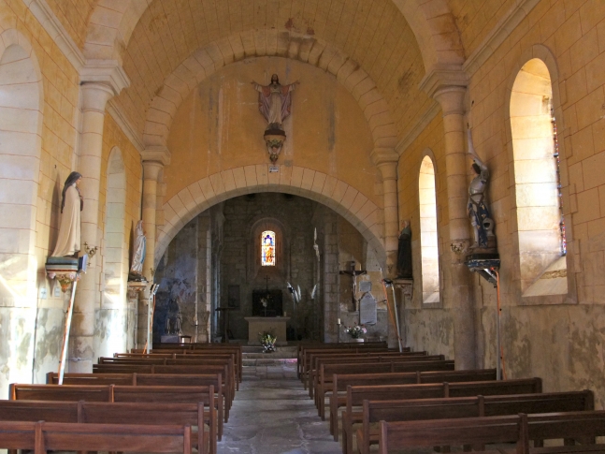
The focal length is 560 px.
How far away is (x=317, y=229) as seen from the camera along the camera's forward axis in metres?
21.2

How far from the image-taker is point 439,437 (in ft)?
11.8

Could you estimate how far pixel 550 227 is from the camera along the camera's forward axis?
6.82m

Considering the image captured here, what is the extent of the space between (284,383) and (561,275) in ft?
19.9

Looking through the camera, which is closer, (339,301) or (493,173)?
(493,173)

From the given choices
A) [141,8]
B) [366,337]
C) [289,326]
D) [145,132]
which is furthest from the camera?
[289,326]

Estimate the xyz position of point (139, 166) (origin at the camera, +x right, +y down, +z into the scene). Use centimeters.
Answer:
(-348, -130, 1201)

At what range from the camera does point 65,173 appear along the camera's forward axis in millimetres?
7564

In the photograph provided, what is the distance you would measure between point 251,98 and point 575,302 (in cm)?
926

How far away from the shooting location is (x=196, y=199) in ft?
41.2

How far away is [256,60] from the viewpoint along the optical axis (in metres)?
13.3

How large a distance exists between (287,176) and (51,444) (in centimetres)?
976

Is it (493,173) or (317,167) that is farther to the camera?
(317,167)

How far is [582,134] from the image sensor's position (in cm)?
549

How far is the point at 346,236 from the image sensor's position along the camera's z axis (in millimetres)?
18174

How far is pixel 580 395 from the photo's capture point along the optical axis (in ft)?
16.4

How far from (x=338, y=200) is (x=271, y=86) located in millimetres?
3023

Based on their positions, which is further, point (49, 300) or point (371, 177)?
point (371, 177)

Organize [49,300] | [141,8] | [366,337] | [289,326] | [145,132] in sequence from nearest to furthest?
[49,300], [141,8], [145,132], [366,337], [289,326]

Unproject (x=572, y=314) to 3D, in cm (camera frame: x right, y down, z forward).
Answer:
(262, 85, 554)

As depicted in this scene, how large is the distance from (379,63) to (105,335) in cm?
760

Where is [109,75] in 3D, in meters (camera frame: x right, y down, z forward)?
(-2.76, -2.17, 8.04)

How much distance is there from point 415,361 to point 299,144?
247 inches
